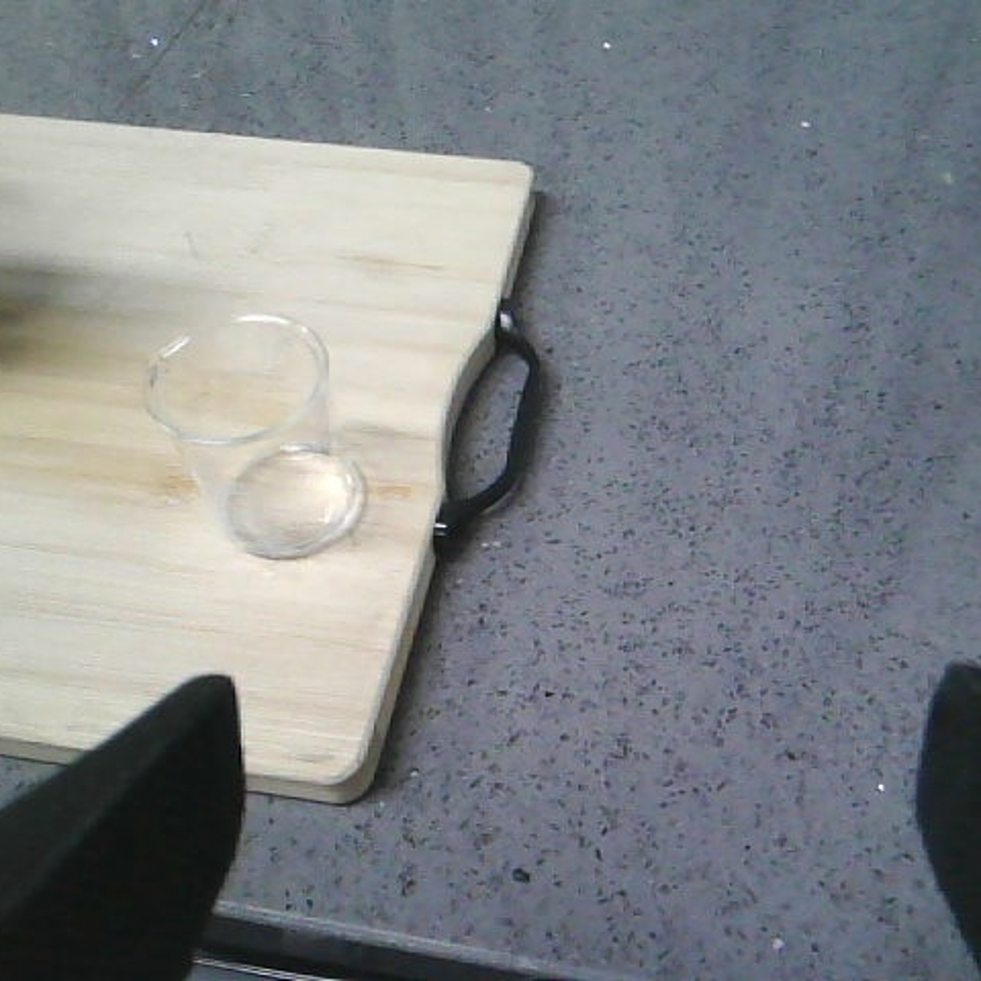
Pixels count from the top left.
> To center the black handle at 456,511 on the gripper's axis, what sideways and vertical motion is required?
left 4.3 centimetres, down 5.5 centimetres
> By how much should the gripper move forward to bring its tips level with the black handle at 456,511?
roughly 19.8 centimetres
